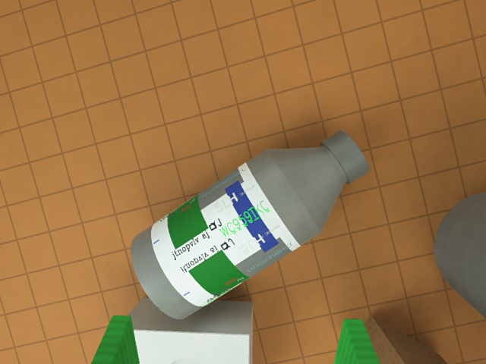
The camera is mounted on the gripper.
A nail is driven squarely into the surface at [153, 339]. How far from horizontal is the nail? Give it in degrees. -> 90
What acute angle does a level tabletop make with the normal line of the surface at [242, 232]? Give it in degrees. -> 88
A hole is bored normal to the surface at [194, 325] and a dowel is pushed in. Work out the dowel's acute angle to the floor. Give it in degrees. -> 0
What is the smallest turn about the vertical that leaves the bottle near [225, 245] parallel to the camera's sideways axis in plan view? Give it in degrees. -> 34
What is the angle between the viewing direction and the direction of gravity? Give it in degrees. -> 5
